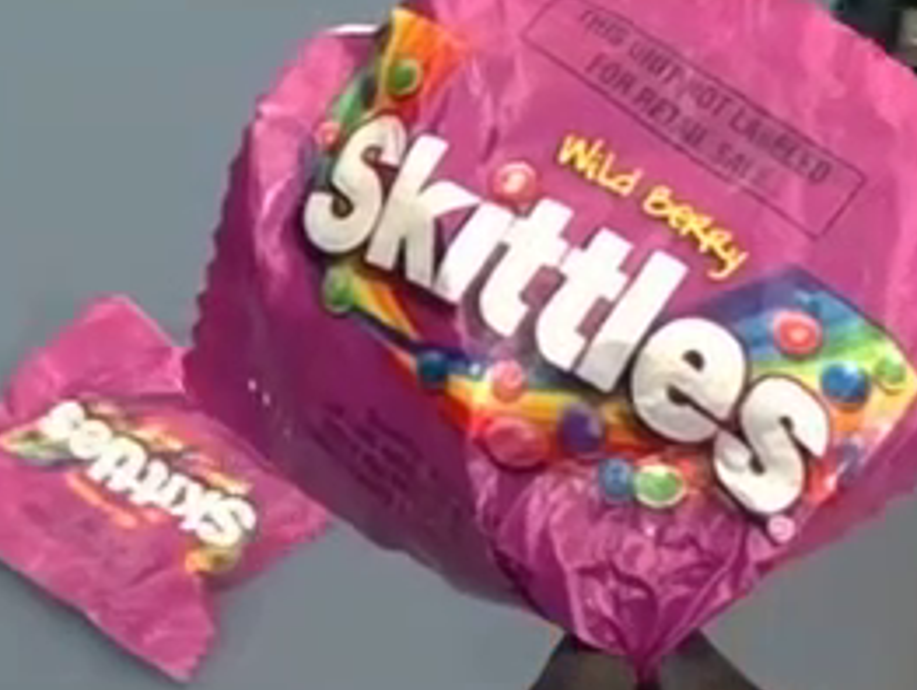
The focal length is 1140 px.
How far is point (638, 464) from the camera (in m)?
0.100
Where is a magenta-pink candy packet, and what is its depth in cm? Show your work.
Location: (649, 274)
Edges: (285, 71), (914, 478)
Size in the image = sqrt((914 - 285)^2 + (478 - 71)^2) = 749 px
True size: about 7.2 cm
Depth = focal length * true size / size in the image = 1140 * 7.2 / 749 = 11.0 cm
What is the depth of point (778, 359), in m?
0.099
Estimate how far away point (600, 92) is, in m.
0.105
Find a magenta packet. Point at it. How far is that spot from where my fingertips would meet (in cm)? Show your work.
Where the fingertips would meet: pixel (641, 671), depth: about 10.9 cm
Magenta packet: pixel (96, 485), depth: about 26.9 cm
Ahead = object depth - fingertip depth = 26.9 - 10.9 = 16.0 cm
Right of the fingertips: about -11.3 cm
Down from the fingertips: about -1.6 cm
Total distance = sqrt(ahead^2 + right^2 + down^2) = sqrt(16.0^2 + (-11.3)^2 + (-1.6)^2) = 19.7 cm
